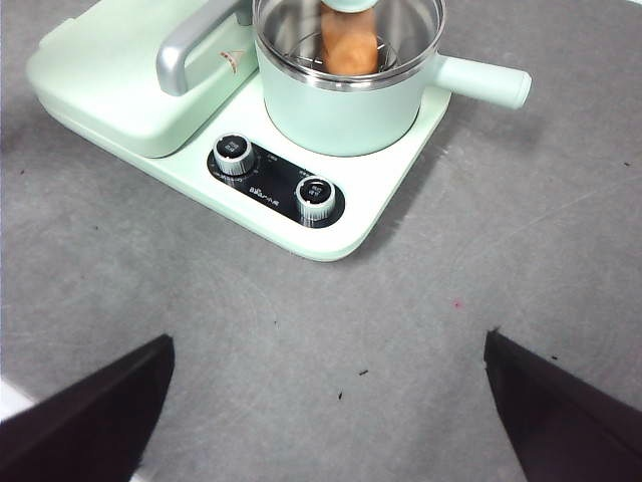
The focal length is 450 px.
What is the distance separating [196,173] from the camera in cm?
40.0

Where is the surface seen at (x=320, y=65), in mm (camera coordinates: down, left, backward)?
(-156, 8, -407)

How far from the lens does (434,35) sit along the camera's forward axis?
0.37 m

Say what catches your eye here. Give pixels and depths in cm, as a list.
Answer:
- orange-brown potato (349, 45): 37.6 cm

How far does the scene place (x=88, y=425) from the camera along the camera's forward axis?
8.6 cm

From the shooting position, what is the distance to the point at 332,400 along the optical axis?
0.37 metres

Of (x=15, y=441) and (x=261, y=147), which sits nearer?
(x=15, y=441)

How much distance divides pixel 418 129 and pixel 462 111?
0.12 metres

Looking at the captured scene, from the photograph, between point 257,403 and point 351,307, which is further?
point 351,307

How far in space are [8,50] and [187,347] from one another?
0.45 m

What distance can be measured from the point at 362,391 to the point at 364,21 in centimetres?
30.6

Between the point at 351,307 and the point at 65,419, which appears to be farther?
the point at 351,307

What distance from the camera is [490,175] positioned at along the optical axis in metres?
0.48

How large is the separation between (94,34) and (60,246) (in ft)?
0.67

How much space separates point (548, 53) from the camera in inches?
22.52

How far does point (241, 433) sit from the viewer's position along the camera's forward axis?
0.35 m

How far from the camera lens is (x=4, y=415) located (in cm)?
35.5

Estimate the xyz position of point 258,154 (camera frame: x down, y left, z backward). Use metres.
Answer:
(-0.078, 0.064, -0.410)
